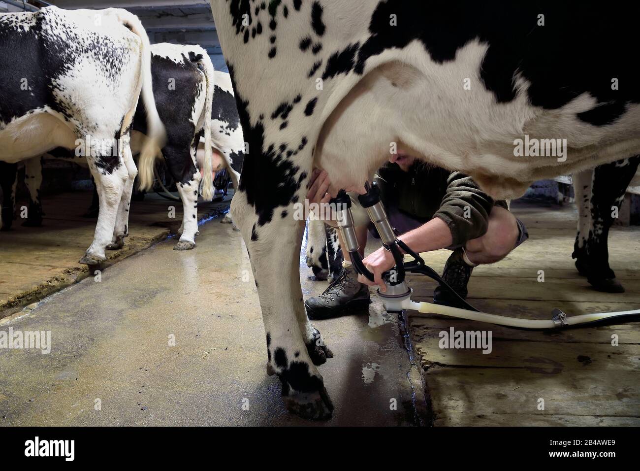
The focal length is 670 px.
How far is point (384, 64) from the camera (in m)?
1.67
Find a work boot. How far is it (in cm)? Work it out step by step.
Position in the image: (339, 296)
Edges: (306, 314), (365, 285)
Apparent size = √((365 − 306)² + (314 − 285)²) = 66 px
Physical size ≈ 24.4 cm
Distance = focal length × physical size ÷ apparent size = 670 × 24.4 ÷ 66 = 247.7 cm
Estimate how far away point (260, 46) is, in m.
1.76
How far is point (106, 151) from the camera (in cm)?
314.5
